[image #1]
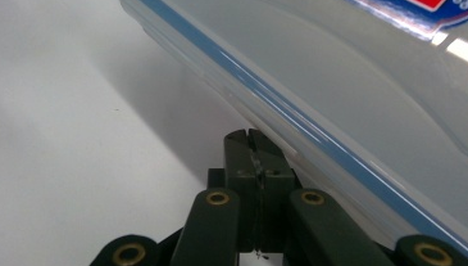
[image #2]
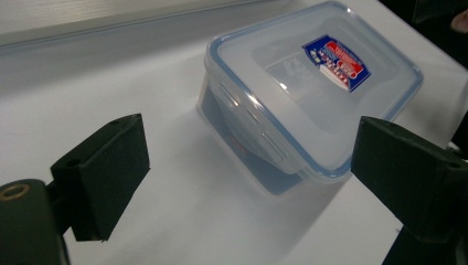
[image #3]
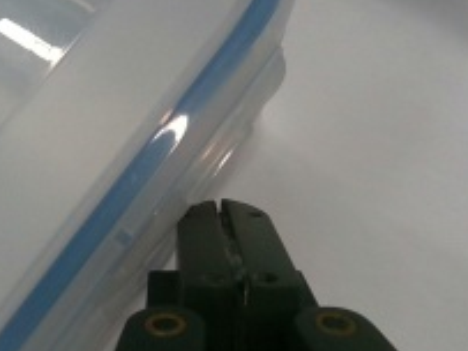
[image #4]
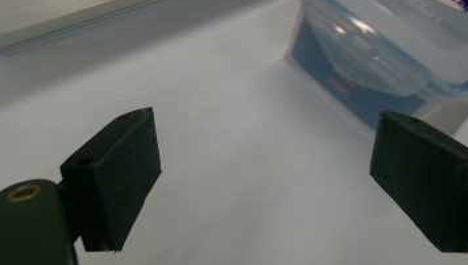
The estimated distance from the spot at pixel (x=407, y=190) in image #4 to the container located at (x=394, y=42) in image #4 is ninety-nine millimetres.
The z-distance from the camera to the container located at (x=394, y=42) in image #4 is one hundred fifty-three millimetres.
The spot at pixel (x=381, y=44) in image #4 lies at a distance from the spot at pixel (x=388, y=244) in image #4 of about one hundred eighteen millimetres.
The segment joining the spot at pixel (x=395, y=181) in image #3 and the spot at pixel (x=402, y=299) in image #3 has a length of thirty-four millimetres.
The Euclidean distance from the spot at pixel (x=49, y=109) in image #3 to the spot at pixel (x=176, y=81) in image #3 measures forty-three millimetres.
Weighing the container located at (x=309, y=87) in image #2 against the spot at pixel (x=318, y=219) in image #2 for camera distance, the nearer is the container located at (x=309, y=87) in image #2.
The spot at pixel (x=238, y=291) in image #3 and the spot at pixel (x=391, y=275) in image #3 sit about eighty millimetres from each other.
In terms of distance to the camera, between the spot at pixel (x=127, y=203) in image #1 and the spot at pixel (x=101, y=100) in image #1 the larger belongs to the spot at pixel (x=101, y=100) in image #1.
